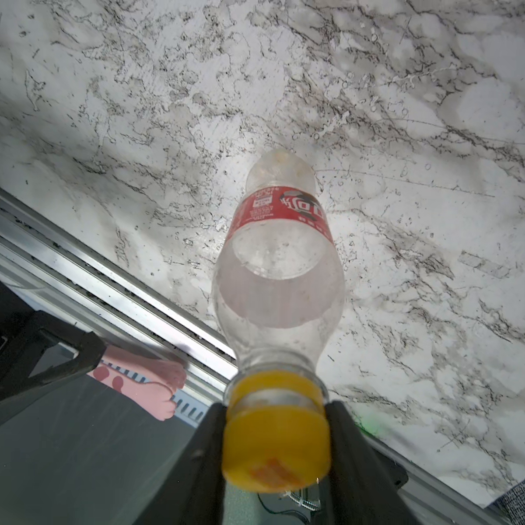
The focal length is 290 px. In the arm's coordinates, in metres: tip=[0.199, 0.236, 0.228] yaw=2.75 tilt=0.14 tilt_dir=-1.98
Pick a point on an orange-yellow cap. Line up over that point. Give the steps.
Orange-yellow cap: pixel (276, 445)
Going straight down, the gripper lands at: (282, 422)
Gap right in the image ≈ -0.001 m
Gap up in the image ≈ 0.016 m (measured in the arm's xy plane; from this camera angle, the point appears below the landing spot)
Image right, in the arm's axes = (cos(yaw), sin(yaw)) = (cos(2.75), sin(2.75)) = (-0.924, 0.382)
Image up, in the arm's axes = (-sin(yaw), cos(yaw)) = (-0.382, -0.924)
Move = gap right · image right + gap up · image up = -0.001 · (-0.924, 0.382) + 0.016 · (-0.382, -0.924) = (-0.005, -0.015) m
Target = tip + move = (0.199, 0.236) + (-0.005, -0.015) = (0.194, 0.221) m
Length of the move = √((-0.005)² + (-0.015)²) = 0.016 m
Lined up before moving (within 0.02 m)? 0.016 < 0.02, so yes
